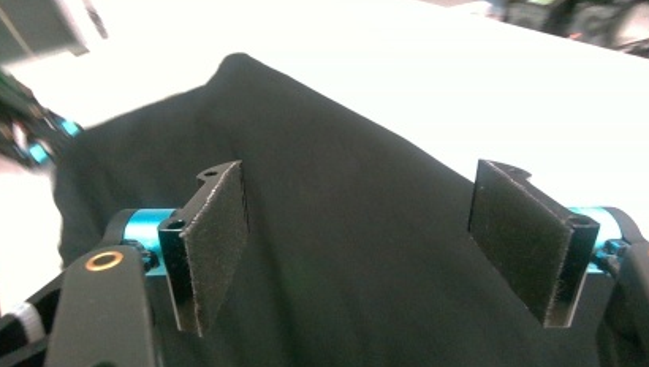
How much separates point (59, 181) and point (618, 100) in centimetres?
46.2

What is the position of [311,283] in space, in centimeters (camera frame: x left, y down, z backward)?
(0.7, 5.6, -19.1)

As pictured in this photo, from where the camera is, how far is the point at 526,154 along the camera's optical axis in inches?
10.19

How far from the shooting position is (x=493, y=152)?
26.2 centimetres

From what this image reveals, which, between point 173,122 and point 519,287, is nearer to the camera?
point 519,287

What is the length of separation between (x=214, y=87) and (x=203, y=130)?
6.2cm

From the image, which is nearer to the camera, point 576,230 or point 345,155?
point 576,230

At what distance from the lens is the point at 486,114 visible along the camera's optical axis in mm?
296

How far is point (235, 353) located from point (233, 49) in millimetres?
363

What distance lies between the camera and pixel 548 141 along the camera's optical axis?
0.267 meters

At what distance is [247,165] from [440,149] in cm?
14.9

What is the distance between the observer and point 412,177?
0.236m

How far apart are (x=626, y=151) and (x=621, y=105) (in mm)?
65

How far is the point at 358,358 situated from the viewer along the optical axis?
0.537 feet

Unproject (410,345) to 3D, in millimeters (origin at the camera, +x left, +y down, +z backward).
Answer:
(-41, 78, -164)

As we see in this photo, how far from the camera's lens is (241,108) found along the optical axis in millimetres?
294

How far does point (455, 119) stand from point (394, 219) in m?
0.130

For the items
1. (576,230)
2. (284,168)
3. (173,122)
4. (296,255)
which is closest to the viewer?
(576,230)

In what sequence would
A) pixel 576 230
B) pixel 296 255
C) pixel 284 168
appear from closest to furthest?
pixel 576 230, pixel 296 255, pixel 284 168

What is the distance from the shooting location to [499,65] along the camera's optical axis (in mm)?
352

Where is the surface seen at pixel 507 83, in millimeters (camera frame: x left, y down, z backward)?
(-175, -96, -328)

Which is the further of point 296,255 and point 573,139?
point 573,139

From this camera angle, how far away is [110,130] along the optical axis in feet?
0.947
